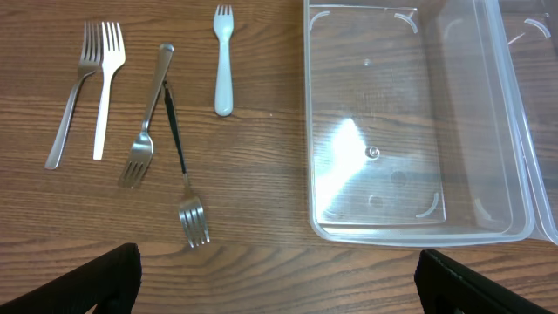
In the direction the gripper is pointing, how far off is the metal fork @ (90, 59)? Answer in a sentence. The metal fork @ (90, 59) lies ahead of the gripper tips, along the gripper axis, by 29.7 cm.
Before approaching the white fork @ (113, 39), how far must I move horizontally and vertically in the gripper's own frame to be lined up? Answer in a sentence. The sideways and vertical offset from the gripper's axis to the white fork @ (113, 39) is 21.2 cm to the left and 5.0 cm up.
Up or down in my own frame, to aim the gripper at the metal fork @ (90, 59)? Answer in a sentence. For pointing at the metal fork @ (90, 59), the required vertical shift in the gripper's own frame is up.
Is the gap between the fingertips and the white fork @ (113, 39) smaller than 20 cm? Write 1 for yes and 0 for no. 0
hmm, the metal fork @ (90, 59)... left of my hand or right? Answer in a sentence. For alignment with the metal fork @ (90, 59), the direction of travel is left.
